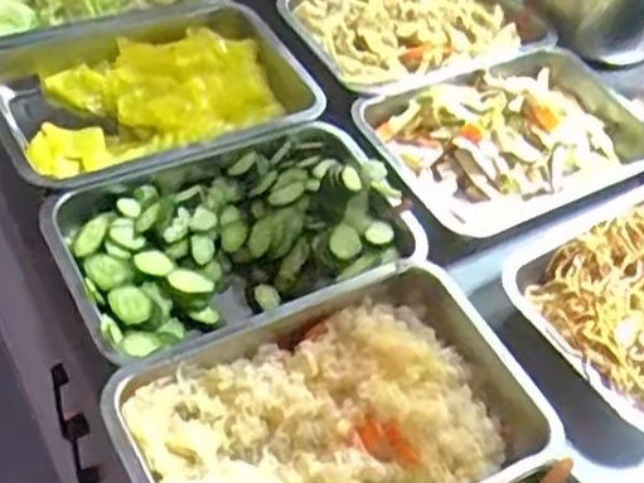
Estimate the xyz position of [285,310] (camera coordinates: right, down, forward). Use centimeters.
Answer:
(-2.9, 5.5, 67.2)

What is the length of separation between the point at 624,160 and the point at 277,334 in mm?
417

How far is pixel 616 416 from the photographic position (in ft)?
2.212

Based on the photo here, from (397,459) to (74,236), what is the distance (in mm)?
321

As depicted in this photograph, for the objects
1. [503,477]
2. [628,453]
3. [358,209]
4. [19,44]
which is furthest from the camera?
[19,44]

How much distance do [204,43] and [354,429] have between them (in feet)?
1.518

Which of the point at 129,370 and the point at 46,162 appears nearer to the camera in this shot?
the point at 129,370

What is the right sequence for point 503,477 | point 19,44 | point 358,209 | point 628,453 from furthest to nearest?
point 19,44
point 358,209
point 628,453
point 503,477

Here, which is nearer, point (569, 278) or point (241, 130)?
point (569, 278)

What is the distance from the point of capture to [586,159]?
839mm

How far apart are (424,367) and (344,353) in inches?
2.50

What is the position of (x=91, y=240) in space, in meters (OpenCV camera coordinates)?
(-0.189, -0.001, 0.696)

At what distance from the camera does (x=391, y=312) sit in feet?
2.294

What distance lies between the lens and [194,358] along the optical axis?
63.9cm

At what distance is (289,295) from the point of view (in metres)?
0.699

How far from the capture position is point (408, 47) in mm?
893

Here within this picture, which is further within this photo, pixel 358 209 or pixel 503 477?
pixel 358 209

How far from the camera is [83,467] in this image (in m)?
0.850

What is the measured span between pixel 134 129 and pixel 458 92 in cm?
32.8

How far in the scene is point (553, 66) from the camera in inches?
36.95

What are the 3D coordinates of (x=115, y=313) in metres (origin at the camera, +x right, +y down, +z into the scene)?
(-0.160, 0.056, 0.660)

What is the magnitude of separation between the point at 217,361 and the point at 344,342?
0.332 feet

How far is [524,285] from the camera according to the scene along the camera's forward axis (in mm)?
740
